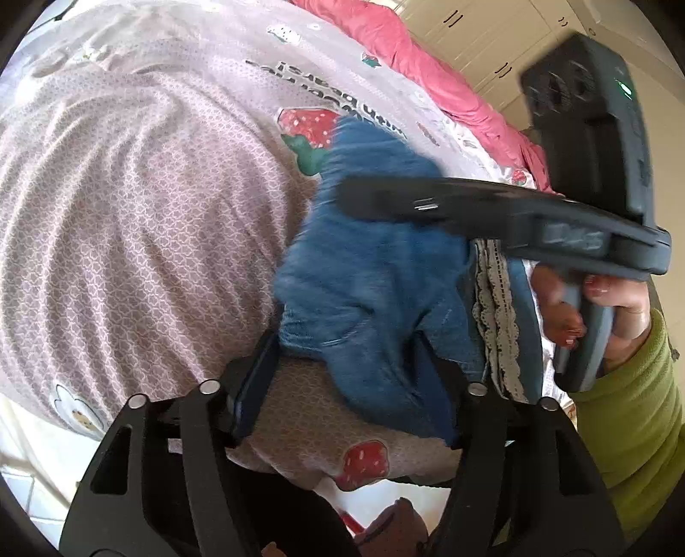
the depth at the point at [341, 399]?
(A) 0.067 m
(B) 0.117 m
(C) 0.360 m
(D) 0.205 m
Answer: B
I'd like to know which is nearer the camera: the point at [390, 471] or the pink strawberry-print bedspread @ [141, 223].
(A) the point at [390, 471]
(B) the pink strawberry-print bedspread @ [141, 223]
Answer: B
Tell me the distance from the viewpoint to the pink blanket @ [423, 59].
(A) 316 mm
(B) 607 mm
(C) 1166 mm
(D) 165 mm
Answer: B
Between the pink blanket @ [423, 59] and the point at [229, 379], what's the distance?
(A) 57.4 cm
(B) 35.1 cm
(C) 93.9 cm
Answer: C
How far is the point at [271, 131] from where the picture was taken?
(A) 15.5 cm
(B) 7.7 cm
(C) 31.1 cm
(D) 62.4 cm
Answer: A
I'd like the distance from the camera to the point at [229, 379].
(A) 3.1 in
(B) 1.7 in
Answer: A
